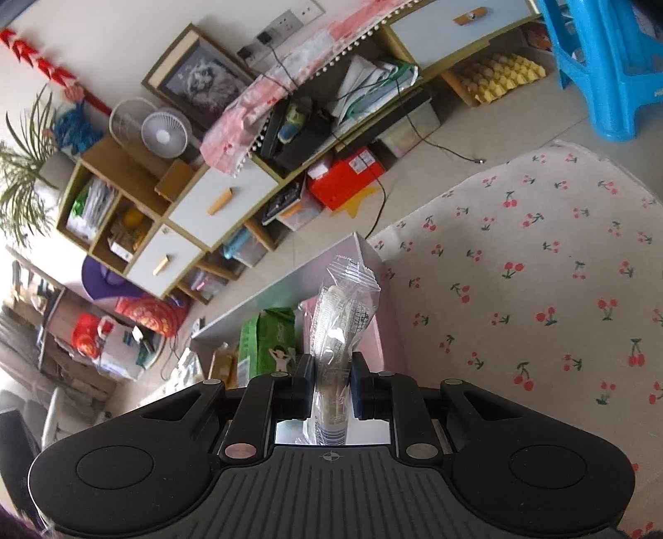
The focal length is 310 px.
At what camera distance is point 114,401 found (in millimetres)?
1767

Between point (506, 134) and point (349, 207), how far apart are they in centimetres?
53.2

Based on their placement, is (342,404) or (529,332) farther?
(529,332)

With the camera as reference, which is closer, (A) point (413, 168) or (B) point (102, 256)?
(A) point (413, 168)

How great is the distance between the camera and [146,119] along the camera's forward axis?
2.547 ft

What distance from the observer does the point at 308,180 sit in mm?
959

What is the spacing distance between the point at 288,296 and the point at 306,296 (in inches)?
0.70

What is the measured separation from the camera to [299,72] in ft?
2.221

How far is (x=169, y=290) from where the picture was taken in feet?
3.864

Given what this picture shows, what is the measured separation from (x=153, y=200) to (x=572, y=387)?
115.5 cm

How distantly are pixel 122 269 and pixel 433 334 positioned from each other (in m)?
1.293

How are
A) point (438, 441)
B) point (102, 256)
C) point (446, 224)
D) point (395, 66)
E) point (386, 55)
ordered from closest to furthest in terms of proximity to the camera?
1. point (438, 441)
2. point (446, 224)
3. point (395, 66)
4. point (386, 55)
5. point (102, 256)

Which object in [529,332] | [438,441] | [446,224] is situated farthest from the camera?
[446,224]

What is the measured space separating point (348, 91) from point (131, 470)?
0.920 m

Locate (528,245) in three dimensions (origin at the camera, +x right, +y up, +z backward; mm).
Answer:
(141, 29, -190)

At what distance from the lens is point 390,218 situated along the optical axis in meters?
0.807

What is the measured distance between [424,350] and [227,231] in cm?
94.6

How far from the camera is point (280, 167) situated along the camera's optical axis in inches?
34.96

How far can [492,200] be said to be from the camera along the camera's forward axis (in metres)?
0.229

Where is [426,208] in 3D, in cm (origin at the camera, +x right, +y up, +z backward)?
(8.9, 7.3, -27.7)

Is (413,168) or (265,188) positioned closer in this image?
(413,168)

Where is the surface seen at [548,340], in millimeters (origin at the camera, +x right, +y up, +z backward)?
(131, -33, -152)

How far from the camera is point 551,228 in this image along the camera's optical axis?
0.596ft
